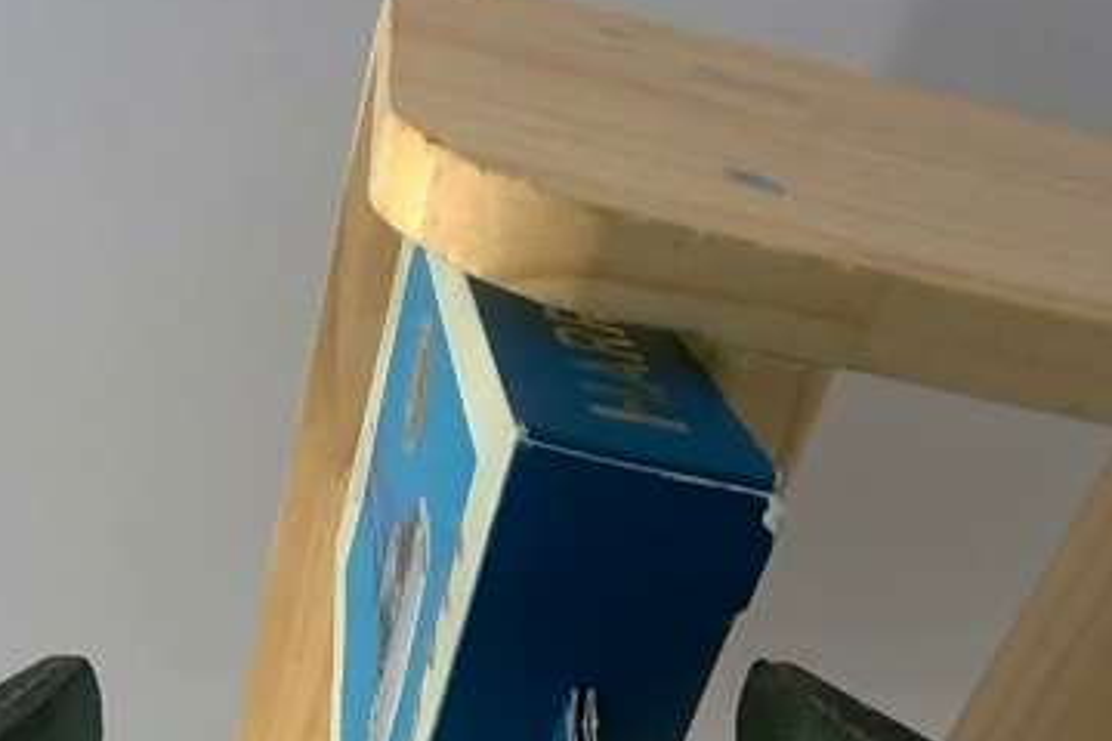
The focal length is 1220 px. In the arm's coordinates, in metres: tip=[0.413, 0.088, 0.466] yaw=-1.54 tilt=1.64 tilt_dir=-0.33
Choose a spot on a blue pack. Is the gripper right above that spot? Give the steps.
Blue pack: at (560, 504)
Where the gripper would land: (465, 681)
Error right in the image ≈ 0.028 m
Error up in the image ≈ -0.003 m
Image right, in the arm's axes = (cos(yaw), sin(yaw)) = (cos(-1.54), sin(-1.54)) = (0.031, -1.000)
Image up, in the arm's axes = (-sin(yaw), cos(yaw)) = (1.000, 0.031)
Move = error right × image right + error up × image up = 0.028 × (0.031, -1.000) + (-0.003) × (1.000, 0.031) = (-0.002, -0.028) m
Goal = tip + move = (0.413, 0.088) + (-0.002, -0.028) = (0.411, 0.060) m
Distance to move = √((-0.002)² + (-0.028)²) = 0.028 m
Lined up (within 0.02 m)? 0.028 ≥ 0.02, so no
